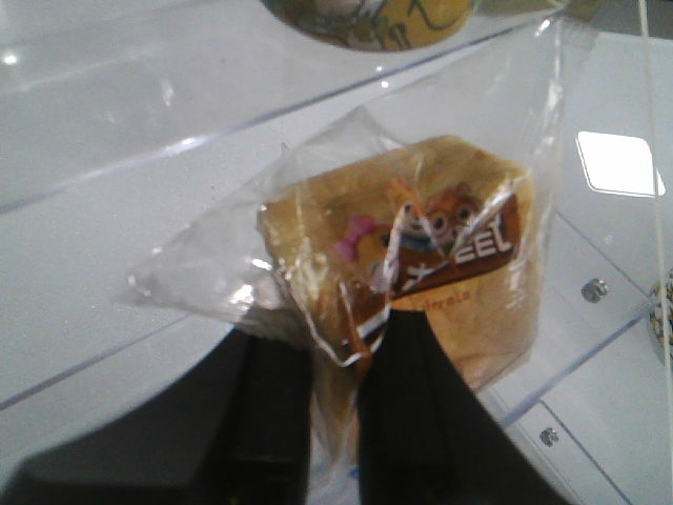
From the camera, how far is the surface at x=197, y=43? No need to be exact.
44 centimetres

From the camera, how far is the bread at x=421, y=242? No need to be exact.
12 centimetres

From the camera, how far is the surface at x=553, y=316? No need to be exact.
32 centimetres

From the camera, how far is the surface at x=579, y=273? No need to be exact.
35 centimetres

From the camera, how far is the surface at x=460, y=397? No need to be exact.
8 centimetres

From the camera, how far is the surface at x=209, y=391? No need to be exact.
8 centimetres

